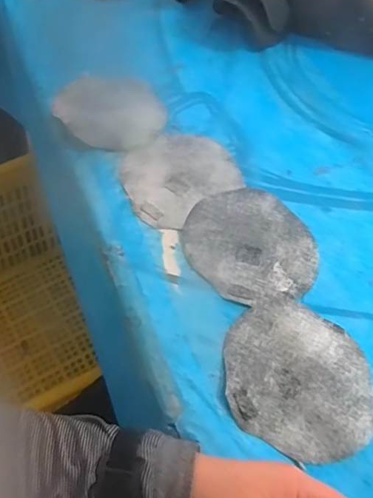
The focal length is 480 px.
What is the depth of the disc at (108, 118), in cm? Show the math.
Edges: (51, 108), (166, 119)
True size ≈ 15.4 cm
Size in pixels = √((166 − 51)² + (119 − 108)²) = 116 px
Distance = focal length × true size / size in pixels = 480 × 15.4 / 116 = 63.7 cm
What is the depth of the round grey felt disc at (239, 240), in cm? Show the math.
Edges: (181, 247), (317, 247)
True size ≈ 15.2 cm
Size in pixels = 317 − 181 = 136 px
Distance = focal length × true size / size in pixels = 480 × 15.2 / 136 = 53.6 cm
